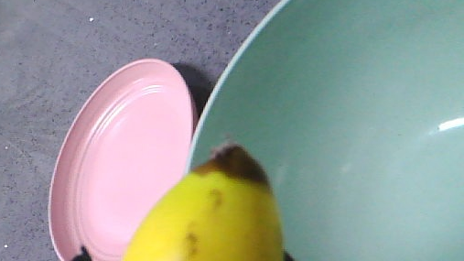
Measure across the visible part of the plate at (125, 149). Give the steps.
True span ~ 19.8 cm
Edge pixels: (55, 250), (180, 74)
Apparent span = sqrt((180 - 55)**2 + (250 - 74)**2) = 216 px
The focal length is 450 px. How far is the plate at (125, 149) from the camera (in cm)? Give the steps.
Depth = focal length * true span / apparent span = 450 * 19.8 / 216 = 41.2 cm
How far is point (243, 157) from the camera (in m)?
0.100
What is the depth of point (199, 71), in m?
0.383
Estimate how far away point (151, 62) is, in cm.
39.8
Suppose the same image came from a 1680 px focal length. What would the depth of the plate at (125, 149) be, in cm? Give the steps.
Depth = focal length * true span / apparent span = 1680 * 19.8 / 216 = 154.0 cm
